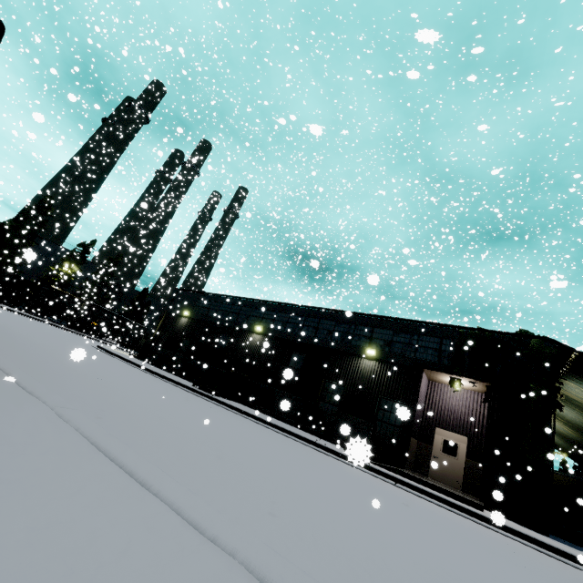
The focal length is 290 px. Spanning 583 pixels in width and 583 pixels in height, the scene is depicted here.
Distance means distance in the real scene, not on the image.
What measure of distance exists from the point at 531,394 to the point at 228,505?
11.6 m

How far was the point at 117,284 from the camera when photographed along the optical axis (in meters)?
73.9

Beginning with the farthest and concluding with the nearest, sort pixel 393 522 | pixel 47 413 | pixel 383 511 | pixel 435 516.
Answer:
pixel 435 516, pixel 383 511, pixel 393 522, pixel 47 413

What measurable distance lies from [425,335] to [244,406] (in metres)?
12.0

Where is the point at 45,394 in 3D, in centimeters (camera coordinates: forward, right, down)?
(370, -313, 131)

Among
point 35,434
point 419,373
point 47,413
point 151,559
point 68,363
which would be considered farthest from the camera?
point 419,373

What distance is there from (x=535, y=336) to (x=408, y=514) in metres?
11.9

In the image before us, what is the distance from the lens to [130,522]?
1777 mm

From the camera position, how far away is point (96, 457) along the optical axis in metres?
2.50

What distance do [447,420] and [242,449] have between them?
535 inches

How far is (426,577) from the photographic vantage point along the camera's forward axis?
3.45m

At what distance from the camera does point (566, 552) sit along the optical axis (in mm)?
8602

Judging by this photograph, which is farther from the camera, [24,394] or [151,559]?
[24,394]

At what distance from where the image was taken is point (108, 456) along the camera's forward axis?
2609 millimetres

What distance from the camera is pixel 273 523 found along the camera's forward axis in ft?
10.9

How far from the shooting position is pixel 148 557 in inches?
60.7

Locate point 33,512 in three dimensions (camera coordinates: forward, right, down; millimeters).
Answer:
(1540, -1364, 1167)

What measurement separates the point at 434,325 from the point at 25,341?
19102mm

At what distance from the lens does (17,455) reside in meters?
2.04

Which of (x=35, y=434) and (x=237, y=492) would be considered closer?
(x=35, y=434)

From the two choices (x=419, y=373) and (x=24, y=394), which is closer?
(x=24, y=394)

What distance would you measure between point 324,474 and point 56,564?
7.60 meters

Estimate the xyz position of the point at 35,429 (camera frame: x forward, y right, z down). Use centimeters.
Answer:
(259, -228, 123)
